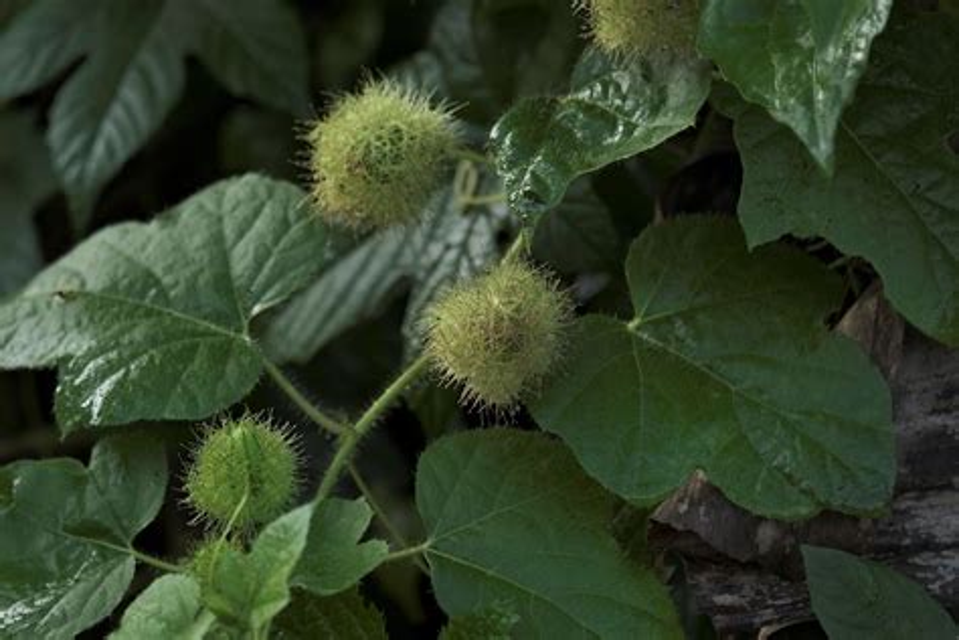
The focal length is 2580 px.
**Between the hairy green fruit at <379, 156> and the vine stem at <367, 426>, how far is it?**
About 5.9 cm.

**Give the 3D distance separating the spot at <478, 104> and the small leaf at <725, 383>.**
About 18.2 cm.

**In this picture, how far from the camera is the small leaf at <725, 383>?**
About 54.6 cm.

**Which is further into the scene, the spot at <757, 343> or the spot at <478, 104>?**
The spot at <478, 104>.

**From the spot at <810, 187>, how far is the spot at <757, 343>?**
About 3.8 cm.

**What distance separates the vine stem at <367, 426> from the camera?**
About 57.1 cm.

**How far off is the hairy green fruit at <379, 156> from whoever took this picture?**
About 56.4 cm.

